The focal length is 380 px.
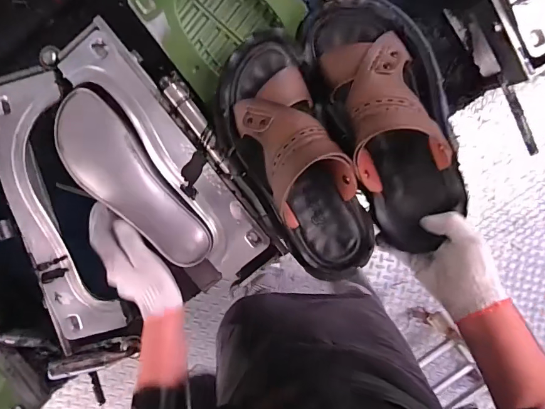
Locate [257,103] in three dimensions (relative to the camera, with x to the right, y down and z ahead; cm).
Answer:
(-1.7, -10.8, 42.1)

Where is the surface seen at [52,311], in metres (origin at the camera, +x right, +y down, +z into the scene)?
(-0.293, 0.143, 0.487)

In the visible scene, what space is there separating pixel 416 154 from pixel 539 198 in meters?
1.129

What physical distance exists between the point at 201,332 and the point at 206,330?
18 mm

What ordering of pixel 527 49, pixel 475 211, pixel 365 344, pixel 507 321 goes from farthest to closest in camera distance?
pixel 475 211 > pixel 365 344 > pixel 527 49 > pixel 507 321

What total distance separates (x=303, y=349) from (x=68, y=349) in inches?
12.83

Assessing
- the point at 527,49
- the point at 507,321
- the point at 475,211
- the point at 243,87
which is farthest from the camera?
the point at 475,211

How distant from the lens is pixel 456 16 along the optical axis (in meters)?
0.648

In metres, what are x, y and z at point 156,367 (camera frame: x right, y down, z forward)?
(-0.133, 0.187, 0.423)

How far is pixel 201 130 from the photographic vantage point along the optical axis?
467mm

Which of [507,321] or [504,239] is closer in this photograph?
[507,321]

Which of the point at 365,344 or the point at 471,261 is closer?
the point at 471,261

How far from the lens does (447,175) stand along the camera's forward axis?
0.430 meters

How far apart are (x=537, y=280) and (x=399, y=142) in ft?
4.019

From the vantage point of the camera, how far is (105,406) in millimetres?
629

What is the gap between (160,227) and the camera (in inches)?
18.95

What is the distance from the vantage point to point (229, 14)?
49.5 cm

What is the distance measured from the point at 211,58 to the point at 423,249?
34.9 centimetres

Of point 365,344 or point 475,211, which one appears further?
point 475,211

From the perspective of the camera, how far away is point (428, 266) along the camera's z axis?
45.7cm

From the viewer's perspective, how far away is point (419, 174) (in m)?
0.442

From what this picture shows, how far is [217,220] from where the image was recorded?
490 millimetres

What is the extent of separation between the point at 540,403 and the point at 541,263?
1.196 meters
